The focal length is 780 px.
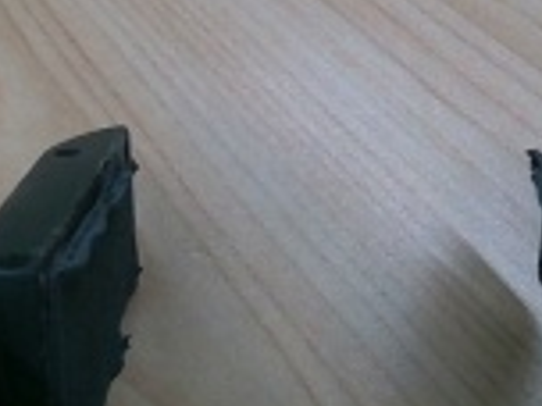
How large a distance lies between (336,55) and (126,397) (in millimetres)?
63

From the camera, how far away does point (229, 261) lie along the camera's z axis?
11.1 cm

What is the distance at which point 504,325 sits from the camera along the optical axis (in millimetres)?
112

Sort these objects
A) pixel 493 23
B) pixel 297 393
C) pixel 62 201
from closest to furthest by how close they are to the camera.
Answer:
pixel 62 201 → pixel 297 393 → pixel 493 23

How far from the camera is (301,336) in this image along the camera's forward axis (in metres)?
0.11

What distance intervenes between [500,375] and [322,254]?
0.097 feet

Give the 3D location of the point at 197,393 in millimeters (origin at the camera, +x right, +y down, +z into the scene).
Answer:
(-10, 25, 104)

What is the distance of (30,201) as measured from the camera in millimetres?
76

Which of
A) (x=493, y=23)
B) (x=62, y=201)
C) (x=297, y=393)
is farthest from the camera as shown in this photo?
(x=493, y=23)

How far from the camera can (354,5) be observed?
13.2cm

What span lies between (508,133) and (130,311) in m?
0.07

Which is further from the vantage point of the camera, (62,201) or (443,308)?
(443,308)

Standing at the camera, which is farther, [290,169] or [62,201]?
[290,169]

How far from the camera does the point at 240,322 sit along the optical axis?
0.11 m

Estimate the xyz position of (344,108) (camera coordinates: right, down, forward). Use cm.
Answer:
(1.2, -1.5, 12.3)

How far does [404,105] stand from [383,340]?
39 millimetres

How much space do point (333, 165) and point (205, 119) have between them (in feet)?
0.07

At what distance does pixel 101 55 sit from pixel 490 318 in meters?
0.07

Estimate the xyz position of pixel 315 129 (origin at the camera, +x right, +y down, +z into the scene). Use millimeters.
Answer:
(7, -12, 121)

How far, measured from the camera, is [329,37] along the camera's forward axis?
0.13 metres

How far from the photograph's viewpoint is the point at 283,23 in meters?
0.13

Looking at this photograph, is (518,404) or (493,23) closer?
(518,404)

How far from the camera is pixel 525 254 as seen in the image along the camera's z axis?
0.12 meters
